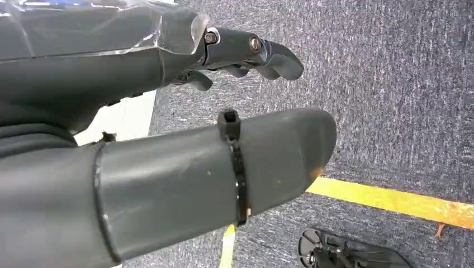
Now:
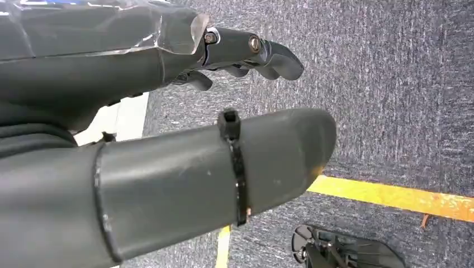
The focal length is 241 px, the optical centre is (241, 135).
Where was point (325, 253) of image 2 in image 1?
[333, 258]
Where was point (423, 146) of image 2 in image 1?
[441, 152]
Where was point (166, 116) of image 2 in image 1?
[174, 113]
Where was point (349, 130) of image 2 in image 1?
[362, 133]
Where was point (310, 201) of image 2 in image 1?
[319, 204]
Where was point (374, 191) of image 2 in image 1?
[387, 197]
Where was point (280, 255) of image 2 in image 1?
[286, 258]
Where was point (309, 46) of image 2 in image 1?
[323, 45]
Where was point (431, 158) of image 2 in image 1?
[449, 165]
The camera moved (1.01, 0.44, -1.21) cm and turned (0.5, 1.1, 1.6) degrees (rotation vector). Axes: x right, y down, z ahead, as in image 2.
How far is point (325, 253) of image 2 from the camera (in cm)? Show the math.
Same point in image 1: (333, 258)
Lens distortion: small
Corrected for the turn = (333, 258) rotated by (-0.5, -1.1, -1.6) degrees = (332, 257)
Disparity in x = 332 - 325 = 7 px, too small to triangulate
Depth by eye ~ 49.5 cm
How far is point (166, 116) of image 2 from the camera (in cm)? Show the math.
Same point in image 1: (174, 113)
Lens distortion: small
Corrected for the turn = (174, 113) rotated by (-0.5, -1.1, -1.6) degrees = (168, 117)
Disparity in x = 168 - 166 = 2 px, too small to triangulate
Depth by eye ~ 98.3 cm
